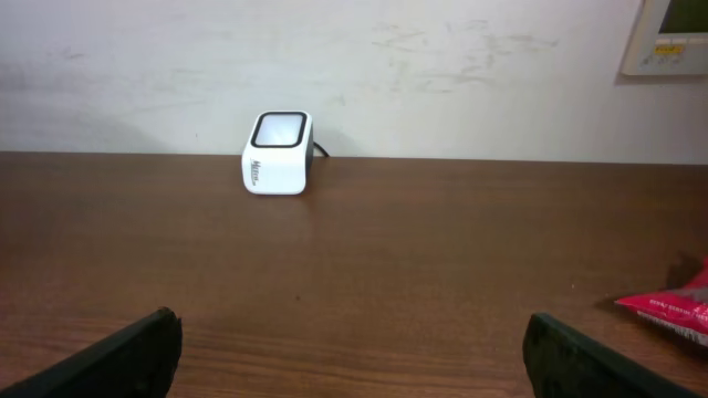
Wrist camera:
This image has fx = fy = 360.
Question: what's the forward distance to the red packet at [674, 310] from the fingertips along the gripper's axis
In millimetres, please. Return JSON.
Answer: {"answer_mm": 143}

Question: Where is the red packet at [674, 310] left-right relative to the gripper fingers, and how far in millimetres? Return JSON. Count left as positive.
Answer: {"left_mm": -247}

